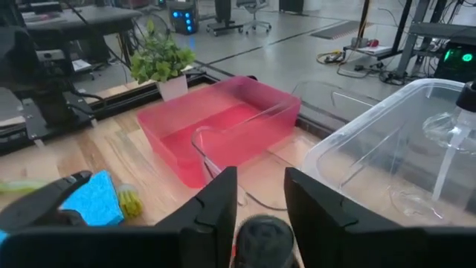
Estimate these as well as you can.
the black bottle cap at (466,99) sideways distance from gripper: right by 20.4 centimeters
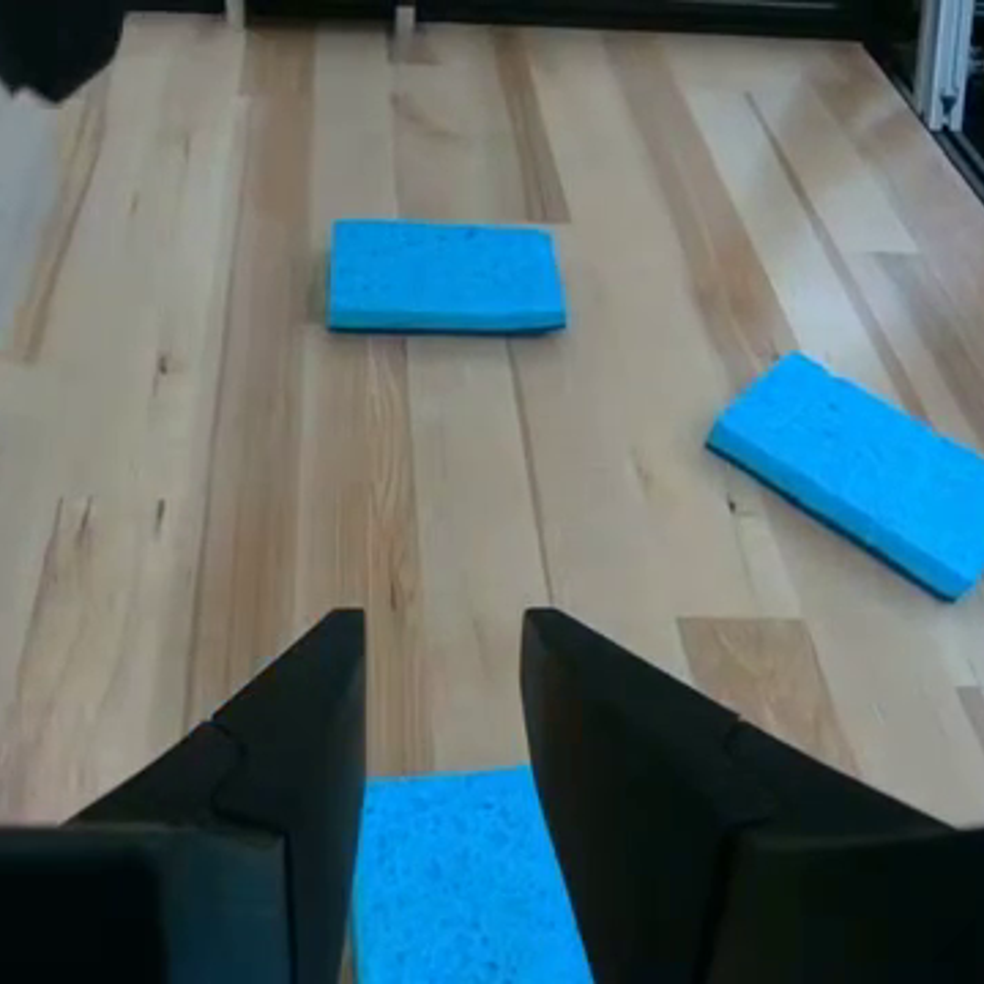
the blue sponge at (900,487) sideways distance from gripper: right by 18.0 centimeters
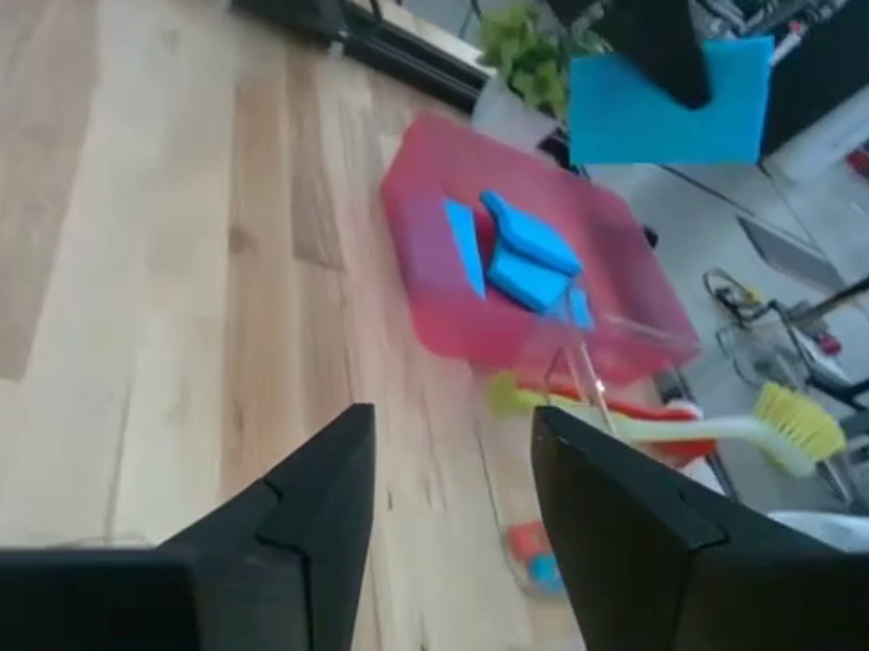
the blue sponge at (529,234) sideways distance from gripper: right by 10.7 centimeters
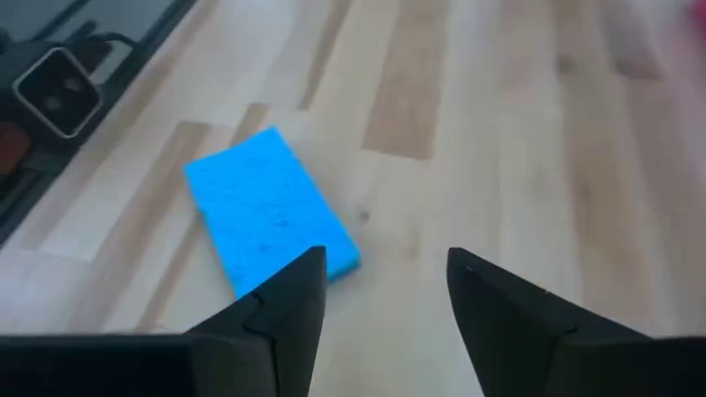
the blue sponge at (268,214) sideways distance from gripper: left by 5.9 centimeters
